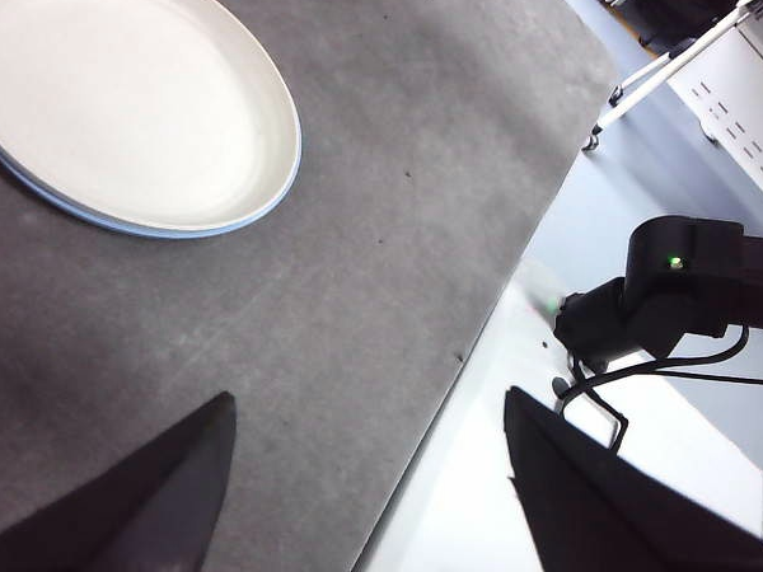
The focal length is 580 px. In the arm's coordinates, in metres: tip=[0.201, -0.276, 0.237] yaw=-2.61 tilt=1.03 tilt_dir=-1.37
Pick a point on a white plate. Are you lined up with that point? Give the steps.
White plate: at (116, 95)
Where the gripper would land if it went straight down: (167, 547)
Offset right in the picture ≈ -0.083 m
Offset up in the picture ≈ 0.246 m
Picture right, in the arm's axes = (cos(yaw), sin(yaw)) = (cos(-2.61), sin(-2.61)) = (-0.862, -0.507)
Picture up, in the arm's axes = (-sin(yaw), cos(yaw)) = (0.507, -0.862)
Move = offset right × picture right + offset up × picture up = -0.083 × (-0.862, -0.507) + 0.246 × (0.507, -0.862) = (0.196, -0.170) m
Goal = tip + move = (0.201, -0.276) + (0.196, -0.170) = (0.397, -0.446) m
Distance to move = √(0.196² + (-0.170)²) = 0.259 m
Lined up (within 0.02 m)? 0.259 ≥ 0.02, so no
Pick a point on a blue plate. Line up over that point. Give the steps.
Blue plate: at (290, 181)
Where the gripper would land if it went straight down: (167, 547)
Offset right in the picture ≈ 0.032 m
Offset up in the picture ≈ 0.219 m
Picture right, in the arm's axes = (cos(yaw), sin(yaw)) = (cos(-2.61), sin(-2.61)) = (-0.862, -0.507)
Picture up, in the arm's axes = (-sin(yaw), cos(yaw)) = (0.507, -0.862)
Move = offset right × picture right + offset up × picture up = 0.032 × (-0.862, -0.507) + 0.219 × (0.507, -0.862) = (0.083, -0.205) m
Goal = tip + move = (0.201, -0.276) + (0.083, -0.205) = (0.284, -0.481) m
Distance to move = √(0.083² + (-0.205)²) = 0.221 m
Lined up before the move (within 0.02 m)? 0.221 ≥ 0.02, so no
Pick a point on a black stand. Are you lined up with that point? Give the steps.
Black stand: at (668, 299)
Where the gripper would land if it went straight down: (167, 547)
Offset right in the picture ≈ 0.276 m
Offset up in the picture ≈ 0.152 m
Picture right, in the arm's axes = (cos(yaw), sin(yaw)) = (cos(-2.61), sin(-2.61)) = (-0.862, -0.507)
Picture up, in the arm's axes = (-sin(yaw), cos(yaw)) = (0.507, -0.862)
Move = offset right × picture right + offset up × picture up = 0.276 × (-0.862, -0.507) + 0.152 × (0.507, -0.862) = (-0.161, -0.271) m
Goal = tip + move = (0.201, -0.276) + (-0.161, -0.271) = (0.040, -0.547) m
Distance to move = √((-0.161)² + (-0.271)²) = 0.315 m
Lined up (within 0.02 m)? 0.315 ≥ 0.02, so no
